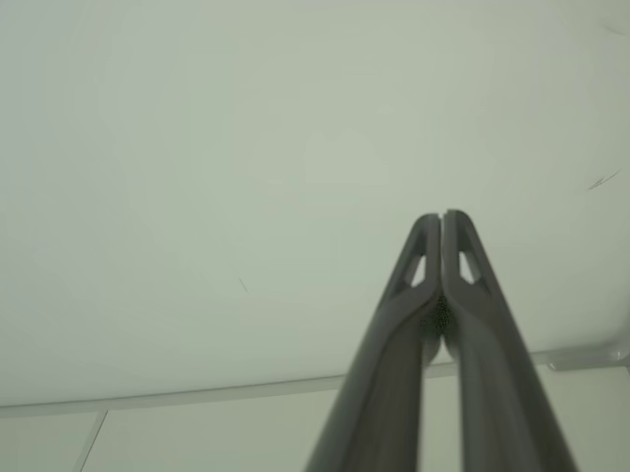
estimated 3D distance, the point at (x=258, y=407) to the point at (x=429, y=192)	23.7 inches.
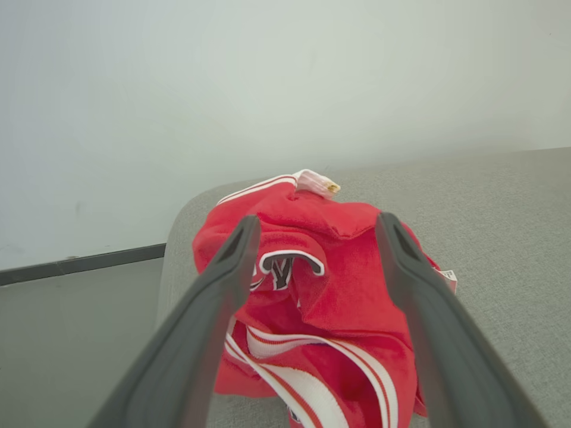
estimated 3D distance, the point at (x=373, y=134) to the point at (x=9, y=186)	31.7 inches.
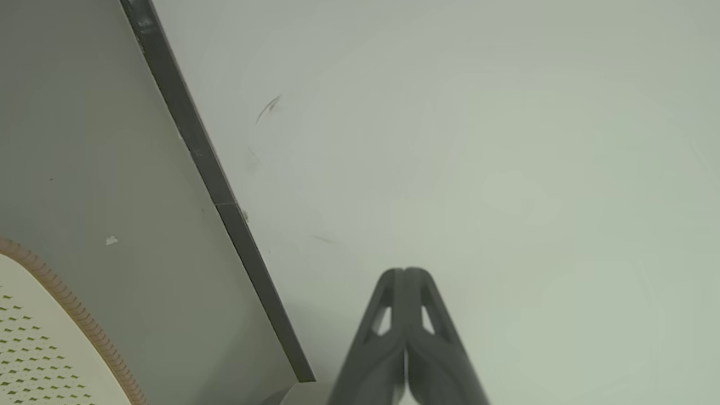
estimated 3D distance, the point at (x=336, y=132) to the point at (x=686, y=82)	20.0 inches.
